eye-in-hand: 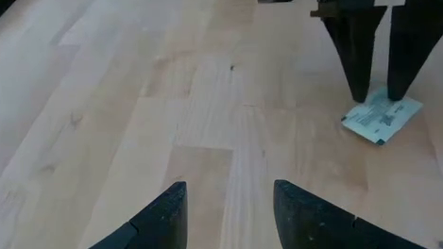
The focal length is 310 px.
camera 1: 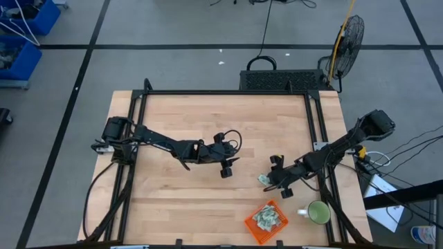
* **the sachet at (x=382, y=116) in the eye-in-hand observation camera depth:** 9.4 inches.
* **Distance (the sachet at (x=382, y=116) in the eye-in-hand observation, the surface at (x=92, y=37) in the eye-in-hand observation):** 12.3 inches.
